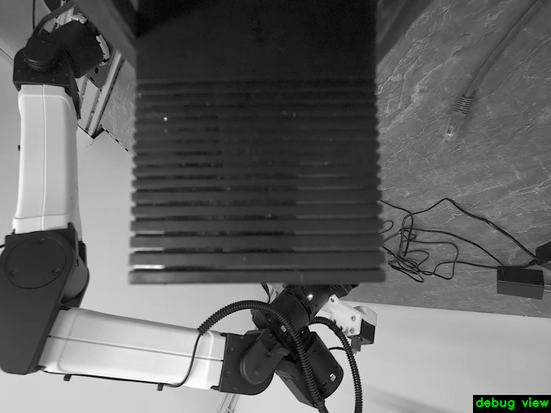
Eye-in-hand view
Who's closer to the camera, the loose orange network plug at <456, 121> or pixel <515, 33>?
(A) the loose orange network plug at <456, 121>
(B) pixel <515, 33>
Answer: (B)
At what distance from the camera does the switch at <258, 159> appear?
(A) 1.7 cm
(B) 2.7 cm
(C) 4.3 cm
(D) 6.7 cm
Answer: (D)
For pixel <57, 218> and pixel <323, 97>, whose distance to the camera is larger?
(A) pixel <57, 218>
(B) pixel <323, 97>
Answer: (A)
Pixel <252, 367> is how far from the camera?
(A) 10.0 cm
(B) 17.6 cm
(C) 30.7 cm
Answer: (C)
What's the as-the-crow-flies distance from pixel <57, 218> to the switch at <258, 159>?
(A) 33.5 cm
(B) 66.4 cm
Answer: (A)
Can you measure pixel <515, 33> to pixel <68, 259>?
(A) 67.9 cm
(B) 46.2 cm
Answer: (B)
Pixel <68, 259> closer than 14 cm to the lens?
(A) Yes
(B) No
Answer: (B)
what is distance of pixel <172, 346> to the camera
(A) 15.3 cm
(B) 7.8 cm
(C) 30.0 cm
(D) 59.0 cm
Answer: (C)
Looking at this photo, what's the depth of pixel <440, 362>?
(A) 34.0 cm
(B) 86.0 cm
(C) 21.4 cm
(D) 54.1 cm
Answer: (D)
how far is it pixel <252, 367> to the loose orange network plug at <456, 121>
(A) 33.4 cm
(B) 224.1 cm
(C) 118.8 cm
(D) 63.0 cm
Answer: (A)
